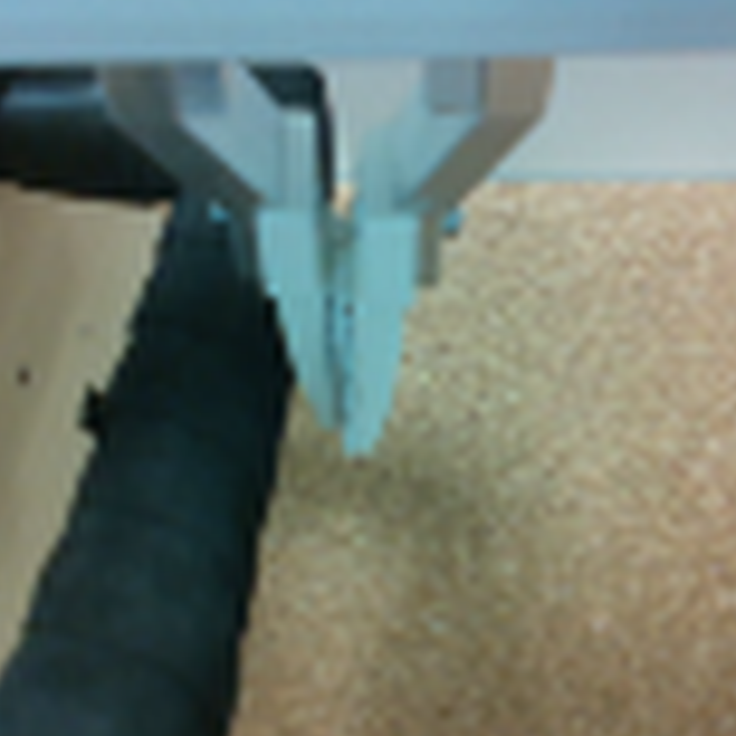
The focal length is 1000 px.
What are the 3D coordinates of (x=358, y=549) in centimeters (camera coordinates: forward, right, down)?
(32.5, -0.3, 5.9)

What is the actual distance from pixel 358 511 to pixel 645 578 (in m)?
0.094

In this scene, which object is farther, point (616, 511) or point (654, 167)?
point (654, 167)

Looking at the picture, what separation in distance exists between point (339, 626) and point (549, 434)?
0.101m

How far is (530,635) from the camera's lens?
0.995 ft

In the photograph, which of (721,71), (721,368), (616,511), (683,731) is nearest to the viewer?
(683,731)

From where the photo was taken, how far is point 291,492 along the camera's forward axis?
341 millimetres

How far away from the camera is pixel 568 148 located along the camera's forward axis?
17.06 inches

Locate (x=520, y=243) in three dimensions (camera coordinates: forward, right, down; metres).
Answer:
(0.413, 0.063, -0.051)

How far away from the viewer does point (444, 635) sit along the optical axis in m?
0.304

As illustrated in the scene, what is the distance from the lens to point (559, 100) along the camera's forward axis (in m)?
0.430

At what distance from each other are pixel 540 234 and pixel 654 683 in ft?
0.634

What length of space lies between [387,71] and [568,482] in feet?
0.629

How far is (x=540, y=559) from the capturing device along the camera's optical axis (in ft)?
1.050

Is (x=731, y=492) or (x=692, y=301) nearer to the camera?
(x=731, y=492)

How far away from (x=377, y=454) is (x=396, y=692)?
3.38 inches

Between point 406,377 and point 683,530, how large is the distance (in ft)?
0.365

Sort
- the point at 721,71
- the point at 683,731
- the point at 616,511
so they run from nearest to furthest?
the point at 683,731 → the point at 616,511 → the point at 721,71

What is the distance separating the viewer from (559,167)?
1.427ft

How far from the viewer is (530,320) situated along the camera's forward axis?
38.6cm

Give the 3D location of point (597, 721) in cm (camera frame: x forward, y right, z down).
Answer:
(28.5, 6.5, 10.0)

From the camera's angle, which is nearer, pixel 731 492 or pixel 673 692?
pixel 673 692

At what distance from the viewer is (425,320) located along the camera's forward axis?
0.390 metres
